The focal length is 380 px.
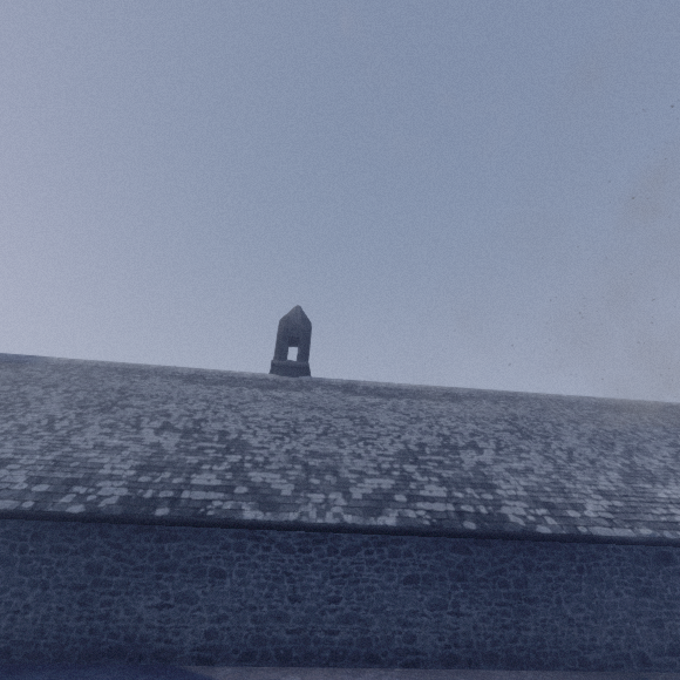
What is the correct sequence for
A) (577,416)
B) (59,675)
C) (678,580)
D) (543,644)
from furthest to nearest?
(577,416) → (678,580) → (543,644) → (59,675)

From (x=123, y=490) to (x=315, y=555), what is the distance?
5.35 meters

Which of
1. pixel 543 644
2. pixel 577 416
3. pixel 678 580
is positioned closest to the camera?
pixel 543 644

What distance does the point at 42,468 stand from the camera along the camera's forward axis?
10.7 meters

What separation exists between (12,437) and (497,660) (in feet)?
48.6

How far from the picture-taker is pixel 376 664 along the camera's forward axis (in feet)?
28.0

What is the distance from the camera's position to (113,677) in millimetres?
7682

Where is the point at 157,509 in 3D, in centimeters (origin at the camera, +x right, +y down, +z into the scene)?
(-455, 429, 960)

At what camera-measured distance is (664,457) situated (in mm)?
13749

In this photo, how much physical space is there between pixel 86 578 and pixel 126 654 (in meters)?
1.88

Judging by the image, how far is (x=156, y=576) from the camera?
9008 millimetres

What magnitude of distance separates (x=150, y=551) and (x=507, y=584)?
886 centimetres

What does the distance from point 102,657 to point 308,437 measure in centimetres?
732

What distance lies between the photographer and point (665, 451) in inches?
557

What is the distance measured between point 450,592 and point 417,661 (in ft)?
5.31

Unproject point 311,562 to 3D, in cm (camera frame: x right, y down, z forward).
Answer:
(-69, 554, 932)

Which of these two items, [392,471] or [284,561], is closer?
[284,561]

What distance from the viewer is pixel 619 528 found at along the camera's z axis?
1014 centimetres

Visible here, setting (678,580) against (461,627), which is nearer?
(461,627)

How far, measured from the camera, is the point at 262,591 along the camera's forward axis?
900cm

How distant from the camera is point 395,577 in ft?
30.4

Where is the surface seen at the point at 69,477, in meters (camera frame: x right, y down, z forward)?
(-7.29, 3.77, 10.45)

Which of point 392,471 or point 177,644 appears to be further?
point 392,471
